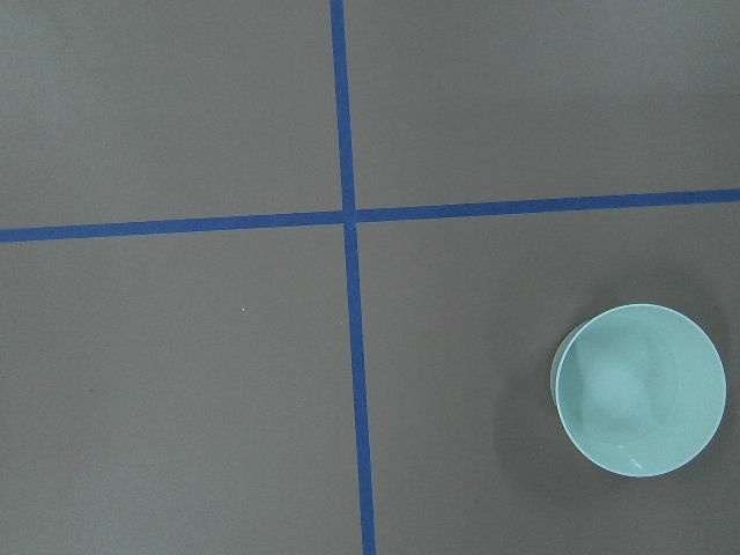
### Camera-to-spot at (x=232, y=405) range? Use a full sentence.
The z-distance from the camera to the spot at (x=232, y=405) is 41.5 cm.

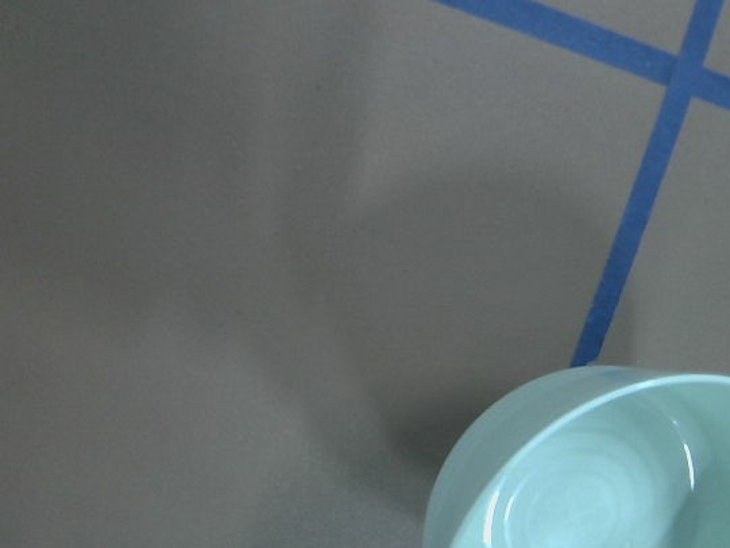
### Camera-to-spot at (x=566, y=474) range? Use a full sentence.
The z-distance from the camera to the spot at (x=566, y=474) is 20.7 cm.

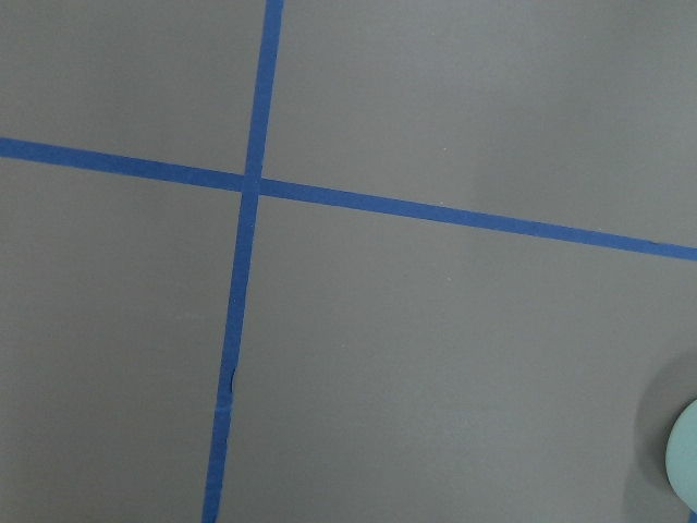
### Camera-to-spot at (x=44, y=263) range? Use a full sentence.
The z-distance from the camera to the spot at (x=44, y=263) is 27.3 cm.

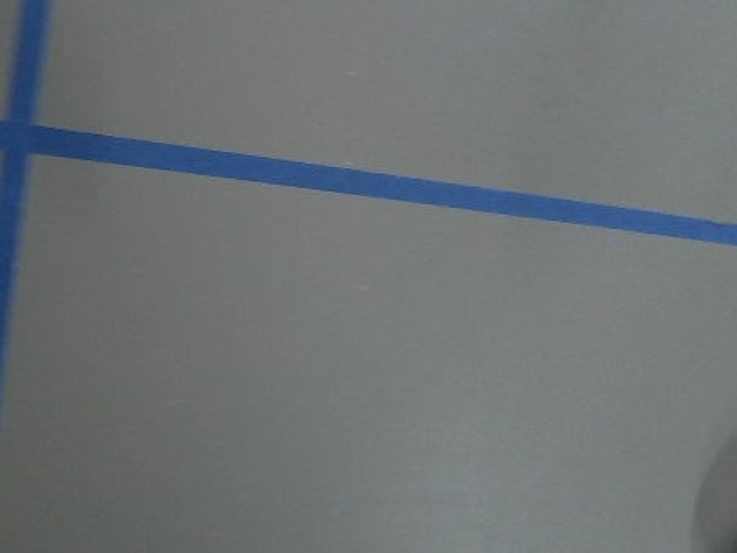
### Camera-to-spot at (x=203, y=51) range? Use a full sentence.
The z-distance from the camera to the spot at (x=203, y=51) is 28.1 cm.

